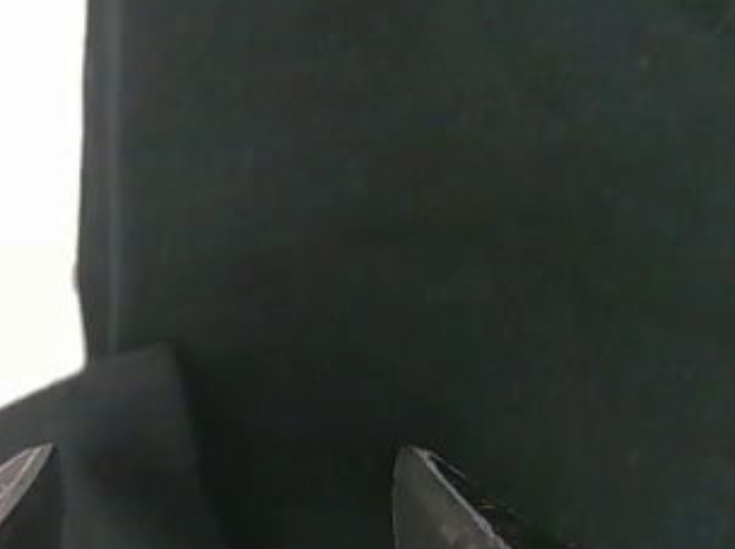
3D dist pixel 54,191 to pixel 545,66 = 8cm
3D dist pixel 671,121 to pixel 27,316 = 11cm
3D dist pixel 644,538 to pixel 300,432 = 6cm
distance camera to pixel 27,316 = 17cm
